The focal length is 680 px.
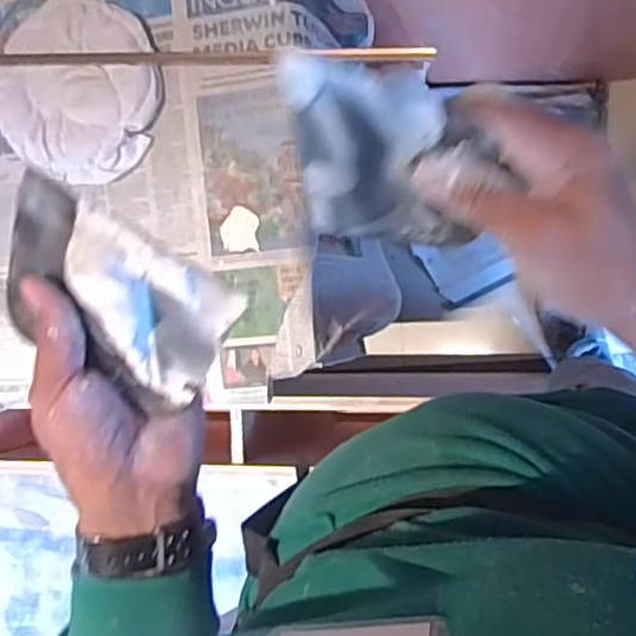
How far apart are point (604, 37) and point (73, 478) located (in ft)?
3.727

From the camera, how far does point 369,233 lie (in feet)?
1.349

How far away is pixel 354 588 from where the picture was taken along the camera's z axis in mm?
318

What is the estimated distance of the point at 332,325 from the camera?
0.765 m

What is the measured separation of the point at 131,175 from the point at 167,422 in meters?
0.463

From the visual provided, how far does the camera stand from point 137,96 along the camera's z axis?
78.5 centimetres

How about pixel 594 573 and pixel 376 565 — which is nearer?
pixel 594 573

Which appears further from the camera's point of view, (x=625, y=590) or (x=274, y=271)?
(x=274, y=271)

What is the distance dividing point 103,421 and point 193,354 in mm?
58

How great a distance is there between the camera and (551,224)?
0.933ft

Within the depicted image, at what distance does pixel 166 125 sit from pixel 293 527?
0.530m

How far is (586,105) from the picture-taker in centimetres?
129.7

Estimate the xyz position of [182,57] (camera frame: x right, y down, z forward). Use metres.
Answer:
(-0.137, -0.279, 0.779)

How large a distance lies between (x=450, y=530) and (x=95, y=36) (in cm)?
69.1

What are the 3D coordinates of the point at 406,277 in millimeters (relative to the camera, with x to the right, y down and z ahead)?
(199, -86, 1460)

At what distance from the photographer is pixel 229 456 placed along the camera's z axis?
3.619 ft

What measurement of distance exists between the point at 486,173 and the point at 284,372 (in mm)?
479

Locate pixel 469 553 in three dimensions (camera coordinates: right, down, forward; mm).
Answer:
(66, 101, 281)

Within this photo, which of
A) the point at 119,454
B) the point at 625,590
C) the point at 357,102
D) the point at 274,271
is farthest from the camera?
the point at 274,271

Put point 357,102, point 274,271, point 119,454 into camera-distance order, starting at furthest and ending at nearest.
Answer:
point 274,271
point 119,454
point 357,102

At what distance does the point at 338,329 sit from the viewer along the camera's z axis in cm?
77.2

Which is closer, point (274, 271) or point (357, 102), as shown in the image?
point (357, 102)

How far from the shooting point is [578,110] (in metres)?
1.296
